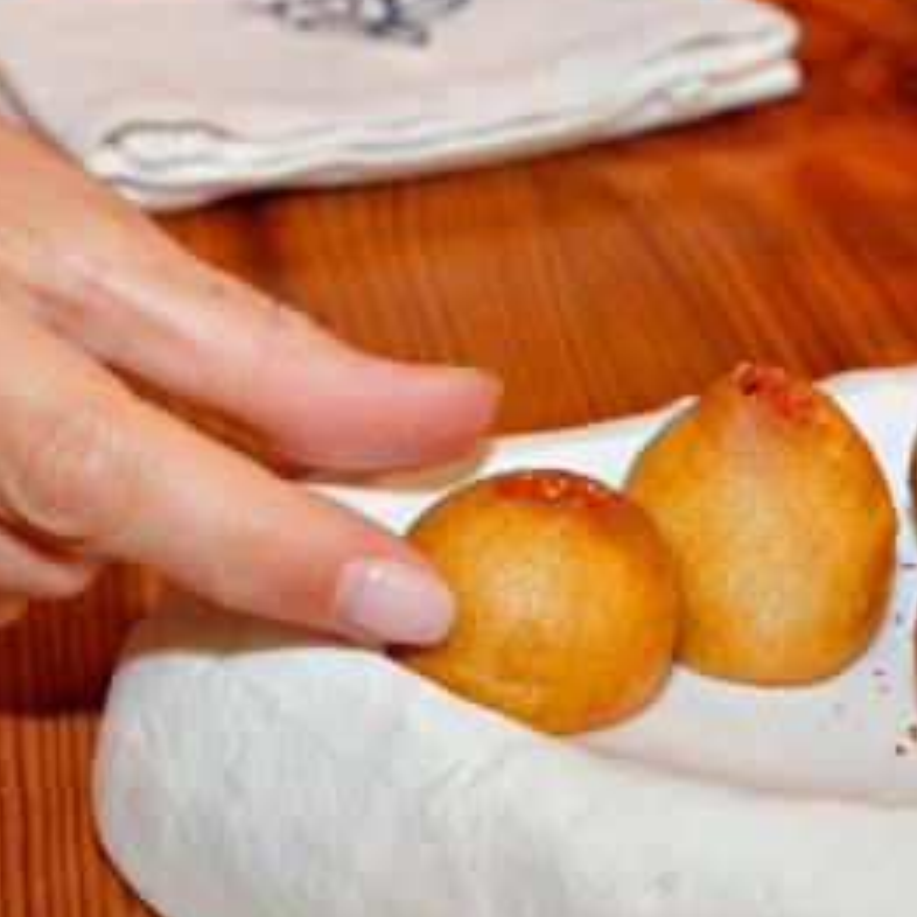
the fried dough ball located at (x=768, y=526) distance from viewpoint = 23 in.
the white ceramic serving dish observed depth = 22 in.
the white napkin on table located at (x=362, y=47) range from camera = 32 in.
